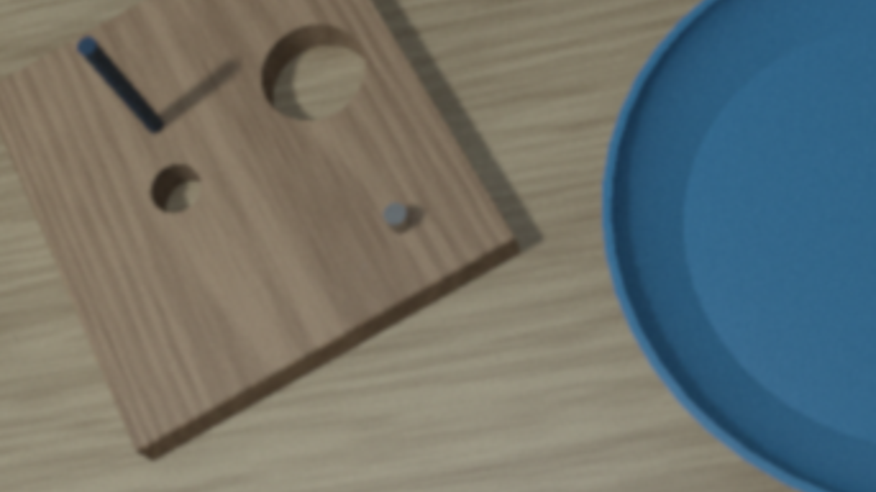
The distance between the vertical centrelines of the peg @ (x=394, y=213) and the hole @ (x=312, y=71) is 48 millimeters.
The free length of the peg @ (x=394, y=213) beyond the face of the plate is 7 millimeters.
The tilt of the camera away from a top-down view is 22 degrees.
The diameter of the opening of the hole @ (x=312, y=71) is 27 millimeters.
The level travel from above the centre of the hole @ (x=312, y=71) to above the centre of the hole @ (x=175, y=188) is 45 millimeters.
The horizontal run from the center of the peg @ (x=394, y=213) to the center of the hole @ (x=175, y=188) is 59 millimeters.
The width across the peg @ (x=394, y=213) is 5 millimeters.
